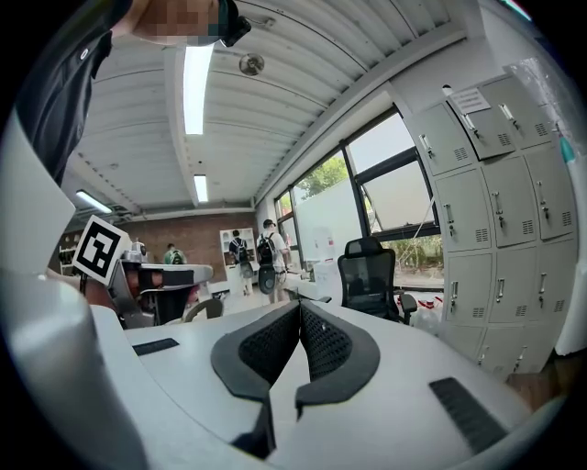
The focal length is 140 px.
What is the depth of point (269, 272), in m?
2.046
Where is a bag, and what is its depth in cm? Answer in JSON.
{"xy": [266, 249], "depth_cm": 206.6}
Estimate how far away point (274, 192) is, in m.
3.526
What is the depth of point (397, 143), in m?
1.246
